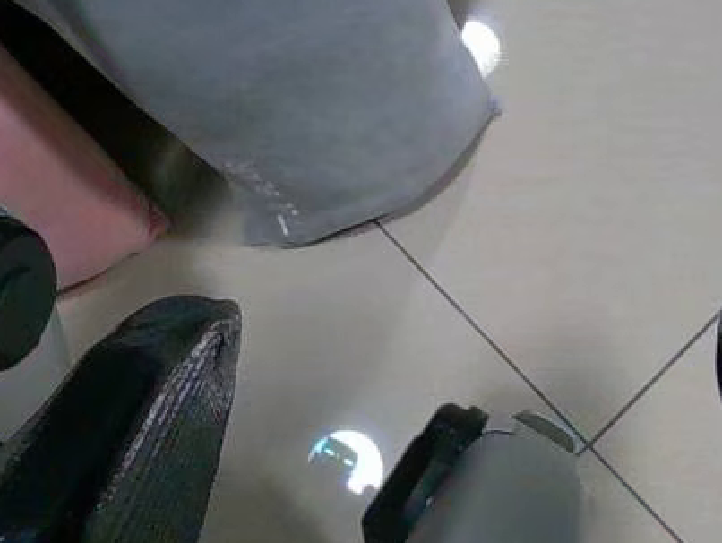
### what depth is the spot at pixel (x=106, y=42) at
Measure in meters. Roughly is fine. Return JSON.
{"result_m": 0.42}

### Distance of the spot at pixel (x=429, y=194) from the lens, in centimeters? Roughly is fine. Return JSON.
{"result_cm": 69}

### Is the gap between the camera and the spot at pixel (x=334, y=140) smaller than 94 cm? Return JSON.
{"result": true}

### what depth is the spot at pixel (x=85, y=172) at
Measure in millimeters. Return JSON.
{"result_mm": 592}

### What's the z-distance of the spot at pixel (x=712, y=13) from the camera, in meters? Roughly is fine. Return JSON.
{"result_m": 0.72}

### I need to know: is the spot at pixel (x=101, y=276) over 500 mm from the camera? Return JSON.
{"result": true}

